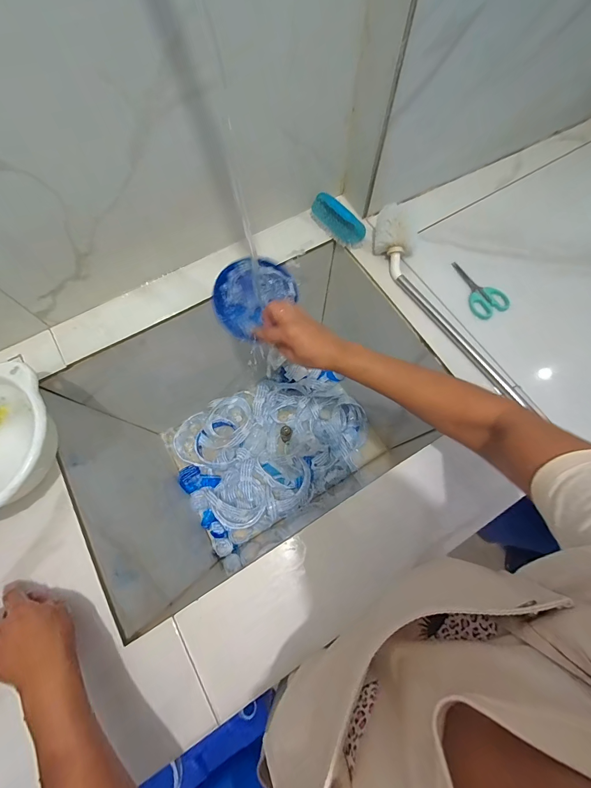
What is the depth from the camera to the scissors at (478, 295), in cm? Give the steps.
Edges: (452, 266), (510, 303)
True size parallel to the image plane ≈ 12.3 cm
Size in pixels = √((510 - 452)² + (303 - 266)²) = 69 px
Focal length ≈ 330 px
Depth = focal length × true size / size in pixels = 330 × 12.3 / 69 = 58.8 cm
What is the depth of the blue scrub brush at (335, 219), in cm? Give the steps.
Edges: (315, 198), (361, 242)
True size parallel to the image plane ≈ 12.0 cm
Size in pixels = √((361 - 315)² + (242 - 198)²) = 64 px
Depth = focal length × true size / size in pixels = 330 × 12.0 / 64 = 61.9 cm
